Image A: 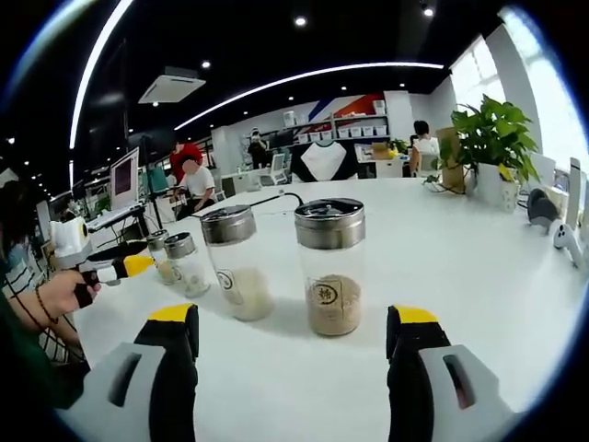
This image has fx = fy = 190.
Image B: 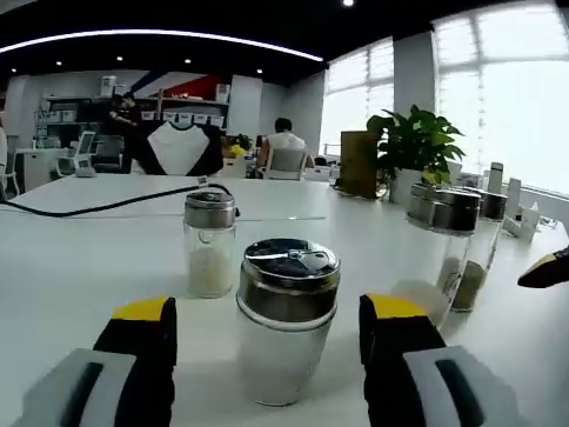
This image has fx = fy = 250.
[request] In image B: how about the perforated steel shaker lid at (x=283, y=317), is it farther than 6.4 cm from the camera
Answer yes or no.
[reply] yes
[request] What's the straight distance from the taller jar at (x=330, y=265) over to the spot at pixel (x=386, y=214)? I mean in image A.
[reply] about 38.3 cm
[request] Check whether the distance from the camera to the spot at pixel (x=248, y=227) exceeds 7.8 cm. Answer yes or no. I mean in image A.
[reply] yes
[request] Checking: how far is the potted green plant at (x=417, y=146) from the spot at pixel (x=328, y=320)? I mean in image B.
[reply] about 81.7 cm
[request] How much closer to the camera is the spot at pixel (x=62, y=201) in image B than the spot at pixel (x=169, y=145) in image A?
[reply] 129.5 cm
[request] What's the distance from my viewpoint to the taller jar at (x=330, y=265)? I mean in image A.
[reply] about 13.2 cm
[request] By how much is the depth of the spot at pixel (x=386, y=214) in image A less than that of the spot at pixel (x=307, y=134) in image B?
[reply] 416.9 cm
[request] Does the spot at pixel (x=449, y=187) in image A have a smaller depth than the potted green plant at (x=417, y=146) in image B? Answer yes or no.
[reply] yes
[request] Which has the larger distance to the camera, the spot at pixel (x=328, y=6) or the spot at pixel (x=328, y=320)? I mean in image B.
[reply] the spot at pixel (x=328, y=6)
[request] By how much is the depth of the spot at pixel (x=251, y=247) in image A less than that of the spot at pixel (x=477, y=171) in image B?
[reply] 158.1 cm
